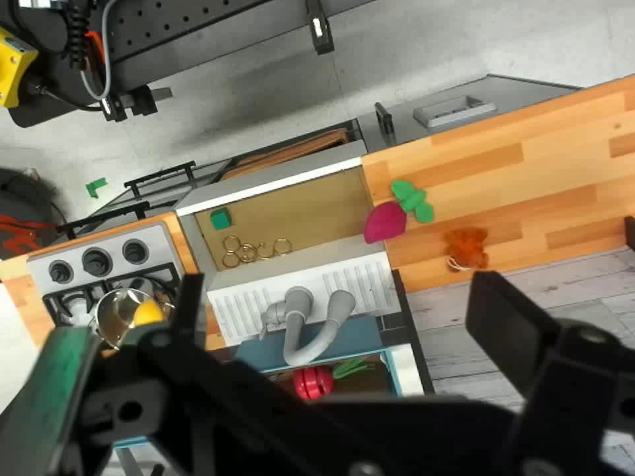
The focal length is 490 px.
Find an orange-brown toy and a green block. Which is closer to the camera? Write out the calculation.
Orange-brown toy: pixel (466, 238), depth ~ 73.0 cm
Green block: pixel (219, 217), depth ~ 92.6 cm
Comparison: 73.0 < 92.6
Answer: orange-brown toy
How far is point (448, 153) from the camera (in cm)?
72.5
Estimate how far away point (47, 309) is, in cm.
95.0
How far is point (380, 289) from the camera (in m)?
0.824
